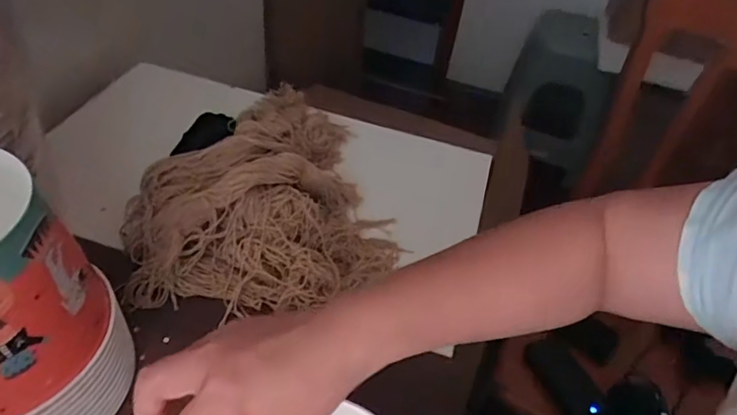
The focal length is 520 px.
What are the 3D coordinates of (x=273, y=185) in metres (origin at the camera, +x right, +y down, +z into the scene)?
(-0.103, -0.024, 0.556)

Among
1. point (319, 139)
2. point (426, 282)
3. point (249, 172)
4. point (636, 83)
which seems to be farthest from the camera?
point (636, 83)

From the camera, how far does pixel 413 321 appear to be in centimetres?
30.7

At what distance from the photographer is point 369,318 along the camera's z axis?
0.30 m

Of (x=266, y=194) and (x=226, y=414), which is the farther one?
(x=266, y=194)

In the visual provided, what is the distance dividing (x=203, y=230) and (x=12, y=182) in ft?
0.70

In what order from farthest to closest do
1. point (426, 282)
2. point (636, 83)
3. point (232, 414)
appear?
point (636, 83)
point (426, 282)
point (232, 414)

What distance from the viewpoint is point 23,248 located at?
31.4cm

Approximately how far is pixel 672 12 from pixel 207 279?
33.37 inches

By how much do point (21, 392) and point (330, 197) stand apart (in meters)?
0.36

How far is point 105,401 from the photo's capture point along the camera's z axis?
0.42 metres

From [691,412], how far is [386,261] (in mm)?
639

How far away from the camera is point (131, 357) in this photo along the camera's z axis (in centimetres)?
48.2

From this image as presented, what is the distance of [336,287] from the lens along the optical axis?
0.52 meters

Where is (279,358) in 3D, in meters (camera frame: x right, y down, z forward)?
(-0.048, 0.082, 0.280)

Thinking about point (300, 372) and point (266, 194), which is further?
point (266, 194)

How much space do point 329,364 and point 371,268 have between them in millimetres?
281

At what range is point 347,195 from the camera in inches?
25.33

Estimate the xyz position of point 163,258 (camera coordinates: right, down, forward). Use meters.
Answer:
(-0.208, 0.052, 0.525)

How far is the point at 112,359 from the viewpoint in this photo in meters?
0.43

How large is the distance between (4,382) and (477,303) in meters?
0.31

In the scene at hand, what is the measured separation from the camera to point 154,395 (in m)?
0.29
